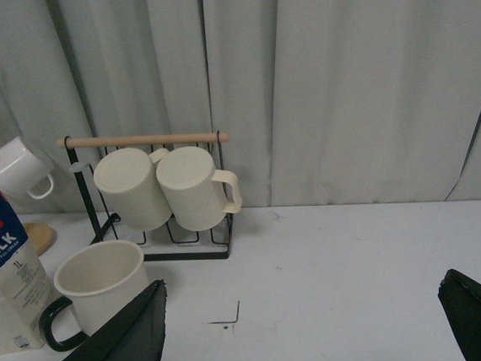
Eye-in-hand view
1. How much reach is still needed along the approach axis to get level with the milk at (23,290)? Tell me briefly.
It's 19.3 centimetres.
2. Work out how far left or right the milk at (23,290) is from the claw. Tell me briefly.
It's 27.1 centimetres to the left.
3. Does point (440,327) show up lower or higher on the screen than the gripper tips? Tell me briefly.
In the frame, point (440,327) appears lower than the gripper tips.
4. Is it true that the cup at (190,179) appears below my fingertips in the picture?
No.
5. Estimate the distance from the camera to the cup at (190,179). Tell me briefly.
About 42.2 centimetres from the camera.
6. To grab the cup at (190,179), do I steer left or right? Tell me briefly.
The answer is left.
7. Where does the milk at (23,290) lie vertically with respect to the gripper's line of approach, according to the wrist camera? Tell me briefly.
Moving 19.3 centimetres down aligns it.
